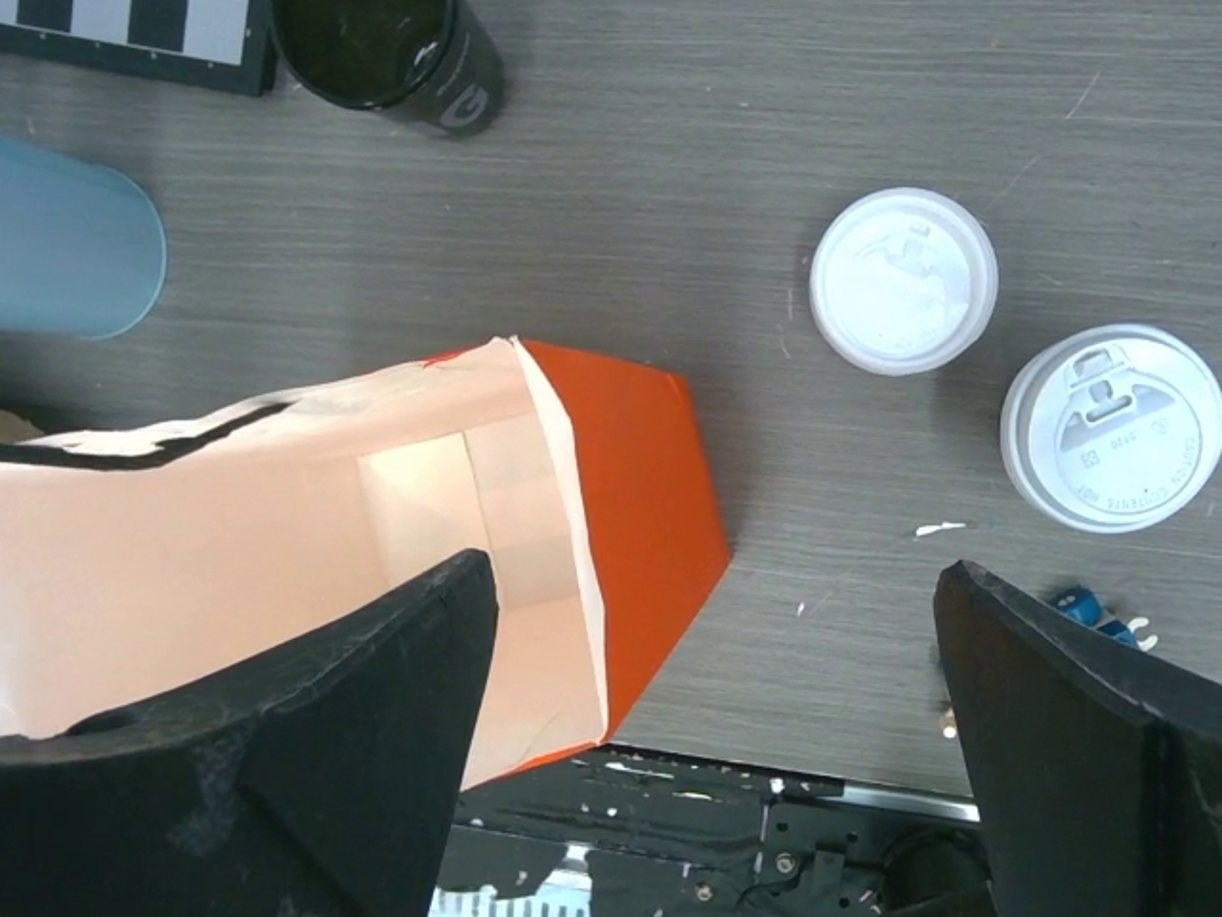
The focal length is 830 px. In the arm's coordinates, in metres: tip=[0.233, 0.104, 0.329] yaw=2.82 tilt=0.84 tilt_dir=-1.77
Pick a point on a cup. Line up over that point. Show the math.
Cup: pixel (359, 56)
Going straight down, the gripper lands at: (794, 475)
Offset right in the picture ≈ -0.211 m
Offset up in the picture ≈ 0.210 m
Picture right, in the arm's axes = (cos(yaw), sin(yaw)) = (cos(2.82), sin(2.82)) = (-0.949, 0.316)
Picture up, in the arm's axes = (-sin(yaw), cos(yaw)) = (-0.316, -0.949)
Move = offset right · picture right + offset up · picture up = -0.211 · (-0.949, 0.316) + 0.210 · (-0.316, -0.949) = (0.134, -0.266) m
Goal = tip + move = (0.233, 0.104) + (0.134, -0.266) = (0.367, -0.162) m
Distance to move = √(0.134² + (-0.266)²) = 0.298 m
Already lined up (within 0.02 m)? 0.298 ≥ 0.02, so no
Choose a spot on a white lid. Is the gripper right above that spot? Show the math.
White lid: pixel (904, 262)
Going straight down, the gripper lands at: (794, 475)
Offset right in the picture ≈ 0.056 m
Offset up in the picture ≈ 0.110 m
Picture right, in the arm's axes = (cos(yaw), sin(yaw)) = (cos(2.82), sin(2.82)) = (-0.949, 0.316)
Picture up, in the arm's axes = (-sin(yaw), cos(yaw)) = (-0.316, -0.949)
Move = offset right · picture right + offset up · picture up = 0.056 · (-0.949, 0.316) + 0.110 · (-0.316, -0.949) = (-0.088, -0.087) m
Goal = tip + move = (0.233, 0.104) + (-0.088, -0.087) = (0.145, 0.017) m
Distance to move = √((-0.088)² + (-0.087)²) = 0.124 m
Lined up (within 0.02 m)? 0.124 ≥ 0.02, so no
